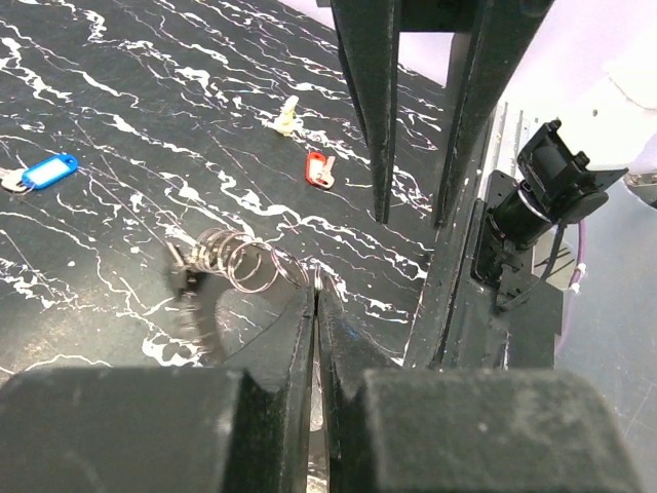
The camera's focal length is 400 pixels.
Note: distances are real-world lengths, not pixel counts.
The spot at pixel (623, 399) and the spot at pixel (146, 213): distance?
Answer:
51.7cm.
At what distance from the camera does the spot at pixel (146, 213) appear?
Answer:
37.1cm.
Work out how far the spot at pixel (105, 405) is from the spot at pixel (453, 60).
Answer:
15.2cm.
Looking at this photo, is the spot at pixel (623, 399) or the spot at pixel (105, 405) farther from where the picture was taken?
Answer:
The spot at pixel (623, 399).
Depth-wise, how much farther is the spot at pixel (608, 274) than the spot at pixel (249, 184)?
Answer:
9.5cm.
